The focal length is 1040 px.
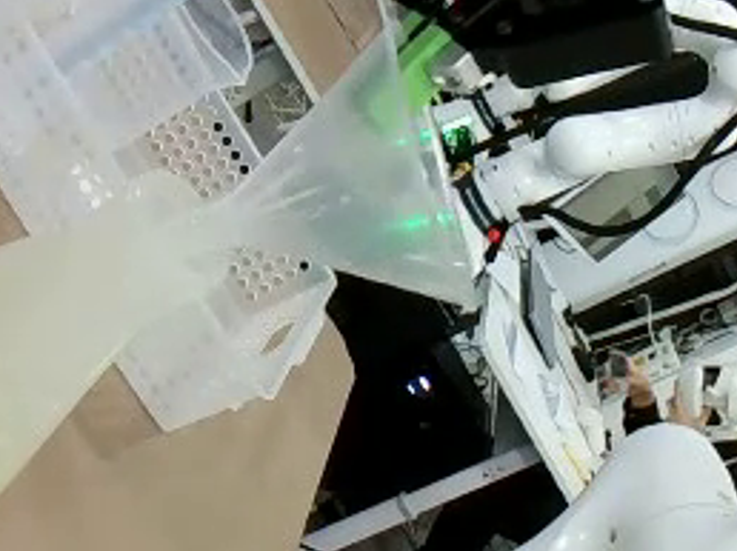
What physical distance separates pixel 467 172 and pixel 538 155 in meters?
0.137

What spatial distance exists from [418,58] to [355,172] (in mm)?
45

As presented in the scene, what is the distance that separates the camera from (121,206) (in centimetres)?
35.3

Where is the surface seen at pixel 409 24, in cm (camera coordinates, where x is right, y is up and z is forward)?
(1.3, 8.9, 35.9)

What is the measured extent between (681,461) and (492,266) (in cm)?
129.2

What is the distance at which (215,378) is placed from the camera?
1.882 feet

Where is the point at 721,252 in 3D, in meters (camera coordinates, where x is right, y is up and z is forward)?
(1.691, 0.128, 4.792)

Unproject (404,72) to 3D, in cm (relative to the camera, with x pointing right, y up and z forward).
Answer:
(1.1, 6.9, 34.9)

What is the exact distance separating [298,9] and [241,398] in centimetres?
142.7

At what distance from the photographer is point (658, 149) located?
1910 millimetres

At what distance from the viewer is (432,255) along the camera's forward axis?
1.191 ft

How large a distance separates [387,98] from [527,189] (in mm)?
1574

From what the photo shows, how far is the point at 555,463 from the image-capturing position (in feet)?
6.082

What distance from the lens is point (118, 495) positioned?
532 millimetres

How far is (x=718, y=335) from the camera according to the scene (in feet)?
15.511

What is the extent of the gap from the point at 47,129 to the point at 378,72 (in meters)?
0.264

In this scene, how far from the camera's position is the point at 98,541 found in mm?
497

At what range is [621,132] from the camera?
186.1 cm
